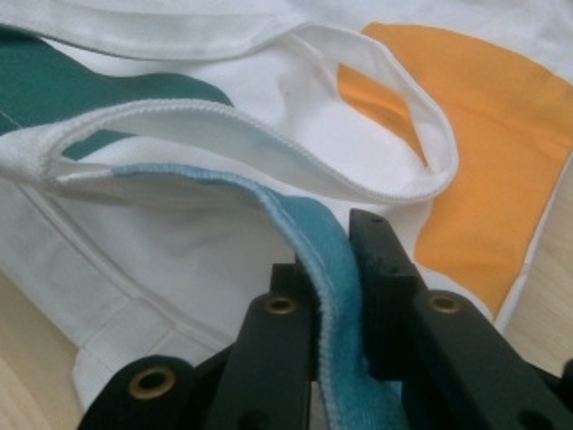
What's the depth of the spot at x=25, y=307 in this frame (millimeters)? Use a full sentence.
Measured from the camera, the spot at x=25, y=307 is 164 millimeters away.
90 millimeters: is the spot at x=482, y=163 farther than that from the camera?
yep
Estimate the real-world distance between the spot at x=470, y=285 and the spot at x=97, y=375. Report lengths in millimeters. Use a full sentence.
Between the spot at x=470, y=285 and the spot at x=97, y=375, the distance is 161 millimeters.
please estimate depth for the spot at x=106, y=346
Report lengths in millimeters. Use a full sentence.
The spot at x=106, y=346 lies at roughly 152 millimeters from the camera.
Tell me the distance from the viewpoint to the spot at x=470, y=285. Report lengths in millimeters. Use a full sentence.
Looking through the camera, the spot at x=470, y=285 is about 180 millimeters away.
What's the distance from my viewpoint to the spot at x=97, y=375 (millimeters)? Use a full sentence.
The depth of the spot at x=97, y=375 is 142 millimeters.
For the spot at x=450, y=86 and the spot at x=572, y=278, which is farther from the camera? Use a full sentence.
Comparing the spot at x=450, y=86 with the spot at x=572, y=278, the object at greater depth is the spot at x=450, y=86.
I want to know how far the spot at x=450, y=86 is from the spot at x=106, y=346. Report lengths in millimeters. Use a full sentence.
distance from the spot at x=450, y=86 to the spot at x=106, y=346 is roughly 255 millimeters
